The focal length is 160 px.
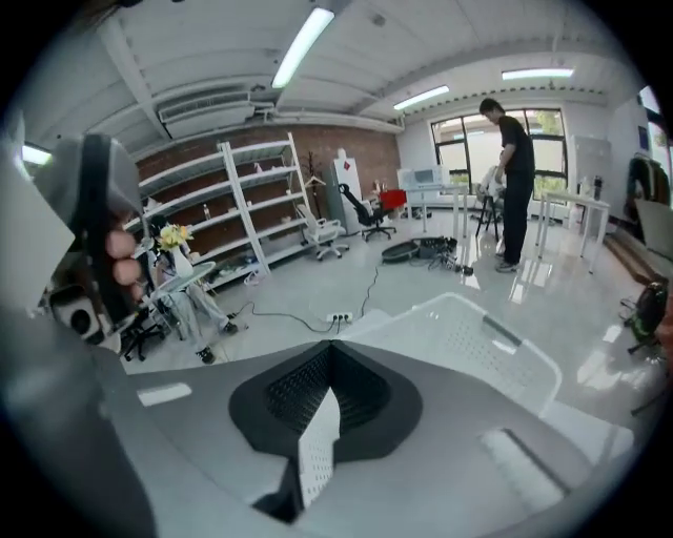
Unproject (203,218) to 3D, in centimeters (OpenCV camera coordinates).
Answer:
(-216.5, -77.1, 216.8)

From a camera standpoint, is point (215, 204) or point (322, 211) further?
point (322, 211)

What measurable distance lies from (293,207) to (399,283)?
96.93 inches

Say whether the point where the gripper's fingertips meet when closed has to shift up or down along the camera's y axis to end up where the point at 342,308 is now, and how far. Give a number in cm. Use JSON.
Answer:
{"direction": "down", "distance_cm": 32.2}

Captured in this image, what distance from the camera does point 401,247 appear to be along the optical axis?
6.211ft

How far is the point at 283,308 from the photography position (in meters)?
1.511

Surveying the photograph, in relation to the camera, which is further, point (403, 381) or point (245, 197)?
point (245, 197)

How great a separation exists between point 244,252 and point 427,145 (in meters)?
5.378

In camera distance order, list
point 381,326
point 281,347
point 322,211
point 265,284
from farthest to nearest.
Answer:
point 322,211 → point 265,284 → point 281,347 → point 381,326

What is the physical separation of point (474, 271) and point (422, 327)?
1.560 meters

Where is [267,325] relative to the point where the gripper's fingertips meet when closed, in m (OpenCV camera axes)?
(-0.585, 0.493, 1.213)

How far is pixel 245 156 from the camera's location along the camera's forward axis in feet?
6.702

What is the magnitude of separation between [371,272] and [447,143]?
455.0 cm

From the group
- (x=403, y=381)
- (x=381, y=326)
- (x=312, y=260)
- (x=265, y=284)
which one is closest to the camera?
(x=403, y=381)

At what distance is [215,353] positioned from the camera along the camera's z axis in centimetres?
108.3

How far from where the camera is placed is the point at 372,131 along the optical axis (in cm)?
356.9

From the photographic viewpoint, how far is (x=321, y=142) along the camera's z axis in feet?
9.695

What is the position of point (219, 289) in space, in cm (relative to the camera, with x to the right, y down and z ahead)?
(-190.6, 42.0, 231.4)

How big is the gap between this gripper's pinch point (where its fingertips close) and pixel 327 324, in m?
1.159

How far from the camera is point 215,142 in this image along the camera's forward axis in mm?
1923

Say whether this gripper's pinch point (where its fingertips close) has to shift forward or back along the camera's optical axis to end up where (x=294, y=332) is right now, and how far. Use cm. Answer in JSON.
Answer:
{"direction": "forward", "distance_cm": 107.7}

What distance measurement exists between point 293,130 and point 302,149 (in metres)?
0.430

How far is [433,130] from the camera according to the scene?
10.636 feet

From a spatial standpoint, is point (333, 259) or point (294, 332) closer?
point (294, 332)

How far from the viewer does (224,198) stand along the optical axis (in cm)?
229.5

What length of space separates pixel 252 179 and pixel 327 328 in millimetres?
2245

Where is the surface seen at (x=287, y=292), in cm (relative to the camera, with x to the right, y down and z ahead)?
(-52.5, 32.2, 176.2)
